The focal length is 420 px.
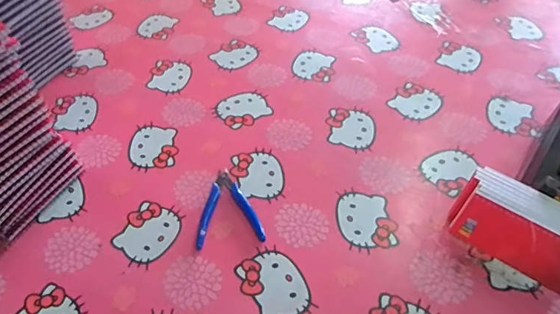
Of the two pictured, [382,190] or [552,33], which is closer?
[382,190]

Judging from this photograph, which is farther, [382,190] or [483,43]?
[483,43]

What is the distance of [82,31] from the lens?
77.9 centimetres

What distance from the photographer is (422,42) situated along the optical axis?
0.798 m

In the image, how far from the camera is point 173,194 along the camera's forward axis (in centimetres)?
56.7

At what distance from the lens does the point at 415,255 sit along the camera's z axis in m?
0.528

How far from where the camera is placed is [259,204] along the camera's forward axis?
0.563 m

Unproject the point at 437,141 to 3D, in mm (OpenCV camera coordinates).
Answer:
(231, -23, 646)

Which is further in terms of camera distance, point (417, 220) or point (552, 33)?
point (552, 33)

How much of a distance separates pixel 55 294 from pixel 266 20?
609mm

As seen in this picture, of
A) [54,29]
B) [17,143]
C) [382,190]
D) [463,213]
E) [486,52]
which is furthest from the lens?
[486,52]

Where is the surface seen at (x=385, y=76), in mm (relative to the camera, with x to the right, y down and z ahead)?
(177, -137, 734)

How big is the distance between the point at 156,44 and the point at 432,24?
20.81 inches

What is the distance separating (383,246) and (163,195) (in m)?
0.292

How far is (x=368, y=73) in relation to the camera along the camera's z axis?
2.421 feet

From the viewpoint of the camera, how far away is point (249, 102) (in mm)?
680

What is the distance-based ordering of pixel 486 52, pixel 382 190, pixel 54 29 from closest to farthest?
pixel 382 190, pixel 54 29, pixel 486 52

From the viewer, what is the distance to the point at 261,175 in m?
0.594

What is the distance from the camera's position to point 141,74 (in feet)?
2.347

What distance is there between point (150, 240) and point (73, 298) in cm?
10.7

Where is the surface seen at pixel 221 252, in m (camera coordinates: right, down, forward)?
(-0.073, 0.117, 0.516)

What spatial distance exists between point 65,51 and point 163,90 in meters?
0.192

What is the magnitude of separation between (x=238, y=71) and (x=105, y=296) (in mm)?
421
